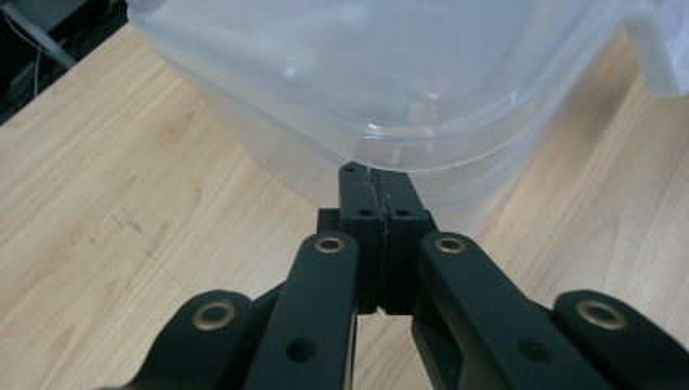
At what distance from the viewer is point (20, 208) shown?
27.9 cm

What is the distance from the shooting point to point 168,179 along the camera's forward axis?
10.32 inches

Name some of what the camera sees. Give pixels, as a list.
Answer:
- box (390, 73)

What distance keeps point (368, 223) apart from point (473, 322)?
0.037m

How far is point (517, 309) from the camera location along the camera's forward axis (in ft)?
0.191

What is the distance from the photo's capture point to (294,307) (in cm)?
6.0

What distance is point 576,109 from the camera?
0.722 feet

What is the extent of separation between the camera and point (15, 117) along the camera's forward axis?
34.0 centimetres

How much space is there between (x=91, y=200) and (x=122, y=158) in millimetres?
40

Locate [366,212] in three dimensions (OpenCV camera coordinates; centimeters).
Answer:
(0.6, 0.4, 9.2)

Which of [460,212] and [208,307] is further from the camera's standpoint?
[460,212]

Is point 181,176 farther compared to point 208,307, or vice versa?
point 181,176

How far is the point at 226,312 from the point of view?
61mm

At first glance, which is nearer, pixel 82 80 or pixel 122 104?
pixel 122 104

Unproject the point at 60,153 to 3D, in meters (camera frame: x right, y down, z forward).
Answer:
(-0.245, -0.036, 0.301)

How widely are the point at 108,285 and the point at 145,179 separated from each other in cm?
8.1

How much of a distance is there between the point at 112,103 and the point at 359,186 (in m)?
0.316

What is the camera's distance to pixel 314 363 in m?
0.049
